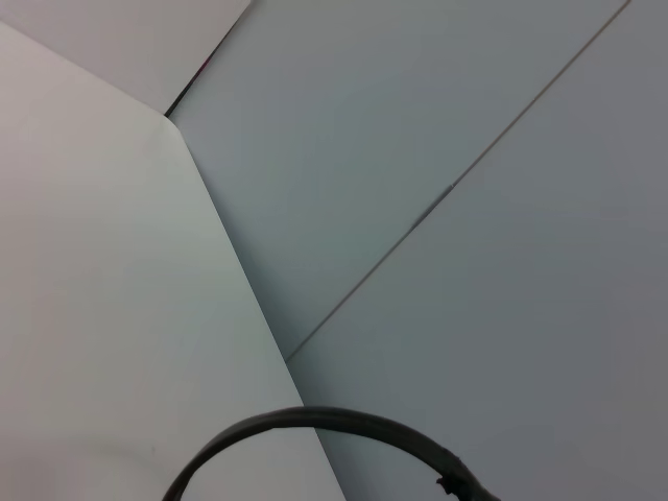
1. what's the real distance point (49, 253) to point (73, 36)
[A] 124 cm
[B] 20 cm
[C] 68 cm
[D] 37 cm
D
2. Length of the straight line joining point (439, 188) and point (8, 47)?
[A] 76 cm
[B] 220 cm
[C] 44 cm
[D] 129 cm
C
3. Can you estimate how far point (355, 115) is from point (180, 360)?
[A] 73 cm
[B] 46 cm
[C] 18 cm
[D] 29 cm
D
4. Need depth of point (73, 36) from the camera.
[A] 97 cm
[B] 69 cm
B
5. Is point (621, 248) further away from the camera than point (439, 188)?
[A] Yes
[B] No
B
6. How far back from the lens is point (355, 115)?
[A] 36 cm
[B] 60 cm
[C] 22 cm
B
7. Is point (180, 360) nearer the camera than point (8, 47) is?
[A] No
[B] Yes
B
